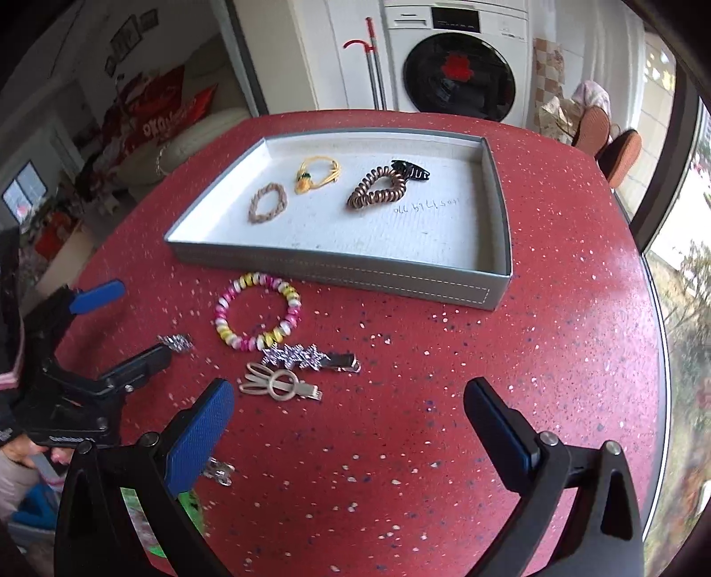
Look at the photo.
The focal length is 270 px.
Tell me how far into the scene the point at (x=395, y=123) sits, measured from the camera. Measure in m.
0.363
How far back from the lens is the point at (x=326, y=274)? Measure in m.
0.186
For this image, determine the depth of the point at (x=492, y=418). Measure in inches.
3.1
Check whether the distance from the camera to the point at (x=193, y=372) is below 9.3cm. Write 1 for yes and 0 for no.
0
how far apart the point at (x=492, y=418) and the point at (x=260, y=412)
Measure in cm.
13.1
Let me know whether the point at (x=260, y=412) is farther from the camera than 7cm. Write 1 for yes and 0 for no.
1
